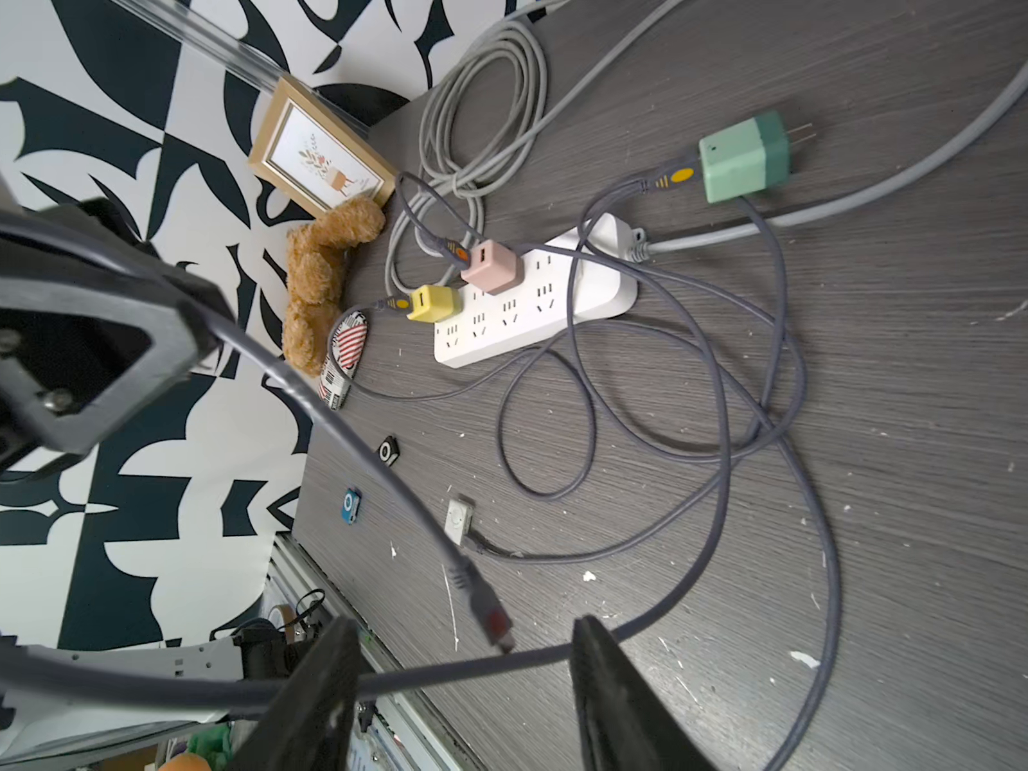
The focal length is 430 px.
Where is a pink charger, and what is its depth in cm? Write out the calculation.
Pixel: (496, 268)
Opposite edges: (470, 255), (520, 282)
Apparent size = sqrt((520 - 470)**2 + (282 - 255)**2) = 57 px
Actual size ~ 5.0 cm
Distance from the camera = focal length * actual size / apparent size = 430 * 5.0 / 57 = 37.7 cm
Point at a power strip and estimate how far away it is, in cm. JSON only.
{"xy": [501, 322], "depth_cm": 41.8}
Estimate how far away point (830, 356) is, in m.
0.250
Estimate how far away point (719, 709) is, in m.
0.264
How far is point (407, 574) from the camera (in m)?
0.517
